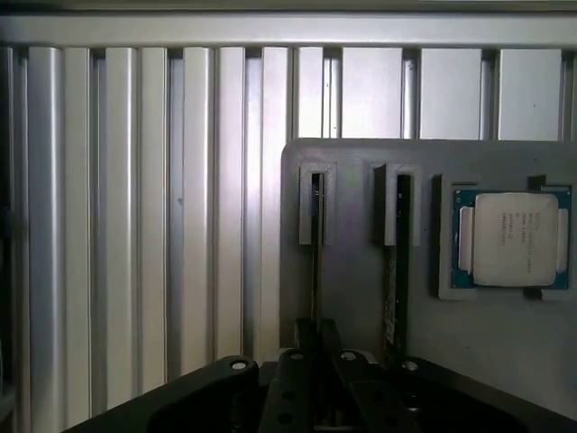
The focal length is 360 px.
What distance separates the surface at column 96, row 299 from the holder at column 352, row 289? Tell me briefly.
=> About 13.2 centimetres, straight-line.
distance from camera to the surface at column 456, row 385? Tell me briefly.
=> 8.9 centimetres or so.
Kindly provide the distance between the surface at column 440, row 213 and the surface at column 226, row 45. Answer in a sentence.
=> I'd say 13.4 centimetres.
What's the distance to the surface at column 187, row 184 from the camera position? Answer in a sentence.
=> I'd say 18.0 centimetres.
Roughly how far is the surface at column 456, row 385 from the surface at column 187, row 184 in the actual scene? Tell me briefly.
=> Straight line: 14.4 centimetres.
Give the depth of the surface at column 270, row 270 relative to the camera. Tell me briefly.
=> Close to 18.0 centimetres.
How far is the holder at column 352, row 289 from where the picture was taken? Tell me briefly.
=> About 17.5 centimetres from the camera.
Camera distance of the surface at column 440, row 213? Tell me briefly.
=> Somewhere near 16.4 centimetres.
